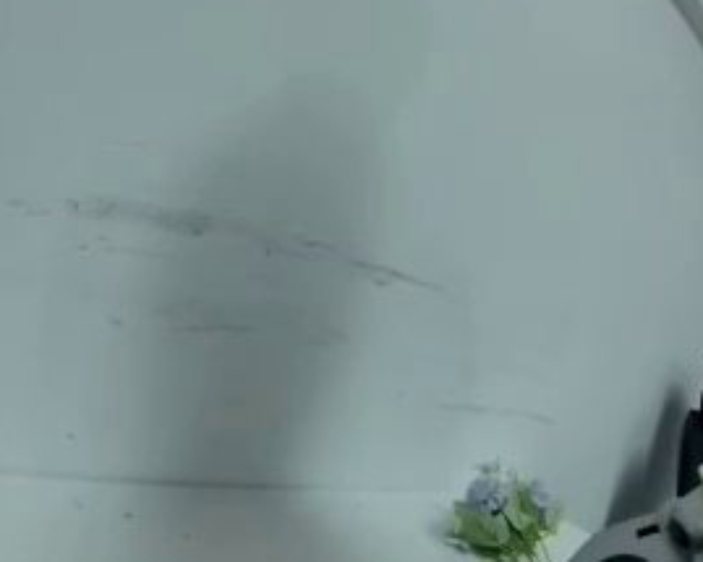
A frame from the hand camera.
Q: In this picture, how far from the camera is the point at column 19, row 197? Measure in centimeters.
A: 33.5 centimeters
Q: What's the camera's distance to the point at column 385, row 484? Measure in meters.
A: 0.494 meters
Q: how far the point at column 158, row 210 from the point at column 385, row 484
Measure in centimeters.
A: 44.3 centimeters
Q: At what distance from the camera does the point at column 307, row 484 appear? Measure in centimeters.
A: 44.5 centimeters
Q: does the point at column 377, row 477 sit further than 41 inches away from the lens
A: no
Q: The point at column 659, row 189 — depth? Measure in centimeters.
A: 82.7 centimeters
